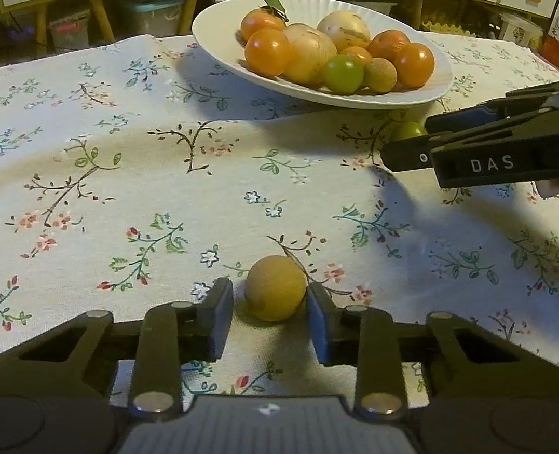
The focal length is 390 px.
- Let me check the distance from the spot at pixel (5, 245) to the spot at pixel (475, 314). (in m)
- ~0.243m
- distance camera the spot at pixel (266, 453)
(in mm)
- It's roughly 51mm from the lens.
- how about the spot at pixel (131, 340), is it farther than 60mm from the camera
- Yes.
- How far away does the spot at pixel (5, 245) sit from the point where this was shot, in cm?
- Around 16.3cm.
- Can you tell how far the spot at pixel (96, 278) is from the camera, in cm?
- It's about 16.4cm away.
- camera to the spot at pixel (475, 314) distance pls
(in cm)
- About 17.6cm from the camera.
